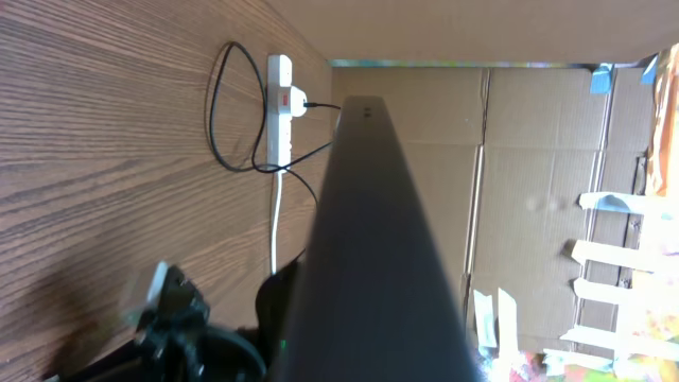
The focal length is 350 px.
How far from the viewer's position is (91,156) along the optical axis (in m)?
0.285

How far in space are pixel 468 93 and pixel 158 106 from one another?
85.2 centimetres

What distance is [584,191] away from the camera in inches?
37.01

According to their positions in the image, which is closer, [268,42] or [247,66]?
[247,66]

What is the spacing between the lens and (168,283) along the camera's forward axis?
247 mm

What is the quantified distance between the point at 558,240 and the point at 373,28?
77.6cm

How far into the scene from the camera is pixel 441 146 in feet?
3.310

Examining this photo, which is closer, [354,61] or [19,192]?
[19,192]

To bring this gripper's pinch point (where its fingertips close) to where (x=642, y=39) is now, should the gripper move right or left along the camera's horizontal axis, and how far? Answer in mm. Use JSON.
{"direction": "right", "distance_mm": 594}

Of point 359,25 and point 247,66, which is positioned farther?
point 359,25

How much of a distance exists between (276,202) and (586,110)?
853 millimetres

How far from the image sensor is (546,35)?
0.678 meters

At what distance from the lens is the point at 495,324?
41.05 inches

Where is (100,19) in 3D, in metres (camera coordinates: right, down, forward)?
(-0.200, -0.144, 0.285)

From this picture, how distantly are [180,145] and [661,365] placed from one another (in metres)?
1.339

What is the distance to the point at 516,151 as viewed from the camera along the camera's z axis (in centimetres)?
96.5

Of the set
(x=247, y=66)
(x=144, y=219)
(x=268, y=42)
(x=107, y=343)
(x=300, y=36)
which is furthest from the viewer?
(x=300, y=36)

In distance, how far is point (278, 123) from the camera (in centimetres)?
61.2

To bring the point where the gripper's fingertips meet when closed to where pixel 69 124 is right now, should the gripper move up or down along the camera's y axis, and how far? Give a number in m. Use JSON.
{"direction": "up", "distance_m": 0.086}

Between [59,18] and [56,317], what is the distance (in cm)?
22.6

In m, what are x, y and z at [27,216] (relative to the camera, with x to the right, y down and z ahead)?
(-0.219, 0.017, 0.239)

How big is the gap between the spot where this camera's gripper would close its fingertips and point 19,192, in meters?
0.260

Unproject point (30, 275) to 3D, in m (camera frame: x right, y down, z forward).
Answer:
(-0.221, 0.059, 0.243)

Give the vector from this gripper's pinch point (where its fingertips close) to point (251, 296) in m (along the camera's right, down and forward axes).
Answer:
(-0.152, 0.147, 0.499)

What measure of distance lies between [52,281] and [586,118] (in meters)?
1.129

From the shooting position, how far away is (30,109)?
237 millimetres

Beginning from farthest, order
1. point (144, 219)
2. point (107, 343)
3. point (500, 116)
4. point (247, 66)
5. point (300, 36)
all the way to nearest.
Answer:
point (500, 116) > point (300, 36) > point (247, 66) > point (144, 219) > point (107, 343)
